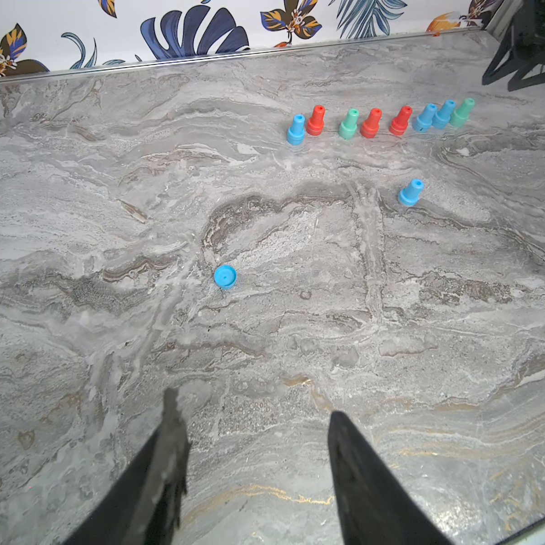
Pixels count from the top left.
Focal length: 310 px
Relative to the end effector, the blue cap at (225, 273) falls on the left.
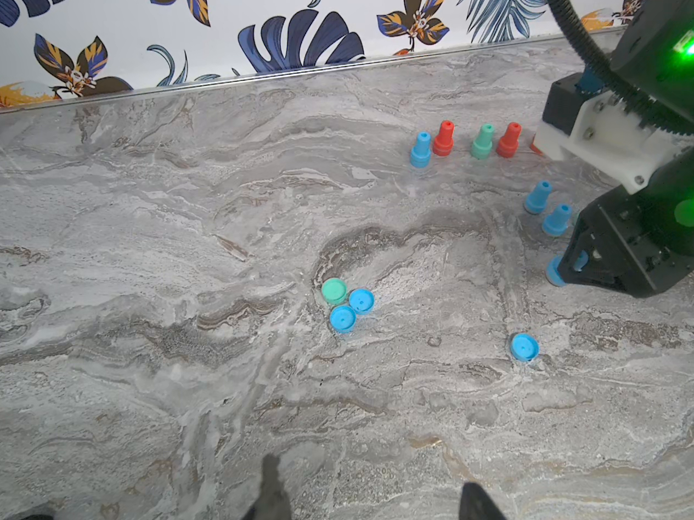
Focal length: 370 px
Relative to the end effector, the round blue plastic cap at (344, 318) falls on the left.
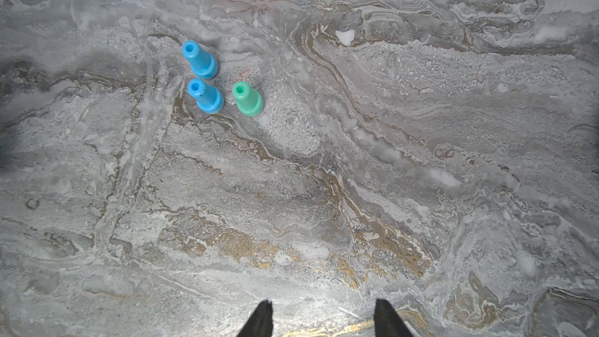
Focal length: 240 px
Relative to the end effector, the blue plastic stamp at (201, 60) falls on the left.
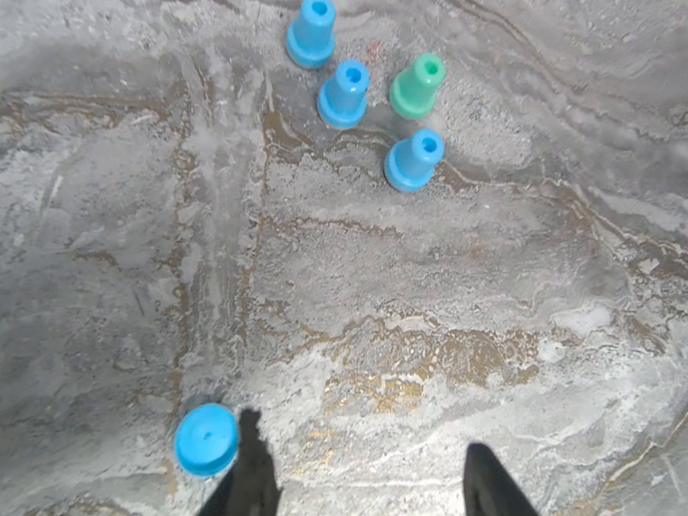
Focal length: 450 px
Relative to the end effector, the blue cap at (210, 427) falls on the left.
